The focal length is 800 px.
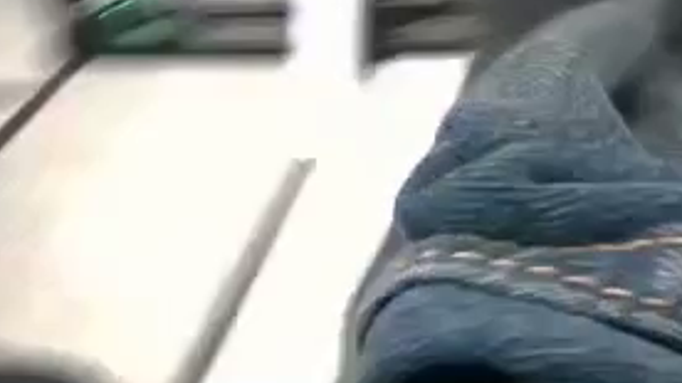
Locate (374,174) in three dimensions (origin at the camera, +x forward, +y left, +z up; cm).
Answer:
(52.4, -2.3, 1.1)

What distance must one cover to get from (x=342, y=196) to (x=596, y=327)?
43.6 cm

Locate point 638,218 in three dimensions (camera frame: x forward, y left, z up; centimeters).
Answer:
(9.4, -3.7, -0.3)

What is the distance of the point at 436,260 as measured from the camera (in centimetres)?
9.0

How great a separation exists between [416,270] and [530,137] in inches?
1.22

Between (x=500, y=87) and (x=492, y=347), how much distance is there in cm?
5.5

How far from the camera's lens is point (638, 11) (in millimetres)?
134

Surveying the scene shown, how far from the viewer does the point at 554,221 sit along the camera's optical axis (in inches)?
3.73

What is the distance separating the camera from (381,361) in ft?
0.26

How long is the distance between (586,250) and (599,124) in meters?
0.03

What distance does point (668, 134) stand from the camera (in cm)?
12.1

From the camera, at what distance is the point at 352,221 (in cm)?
49.4

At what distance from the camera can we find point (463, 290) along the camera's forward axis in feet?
0.28

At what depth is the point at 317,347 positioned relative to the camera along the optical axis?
1.382 ft

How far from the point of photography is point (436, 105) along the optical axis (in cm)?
57.3

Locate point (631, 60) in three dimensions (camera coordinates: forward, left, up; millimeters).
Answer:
(126, -47, 21)
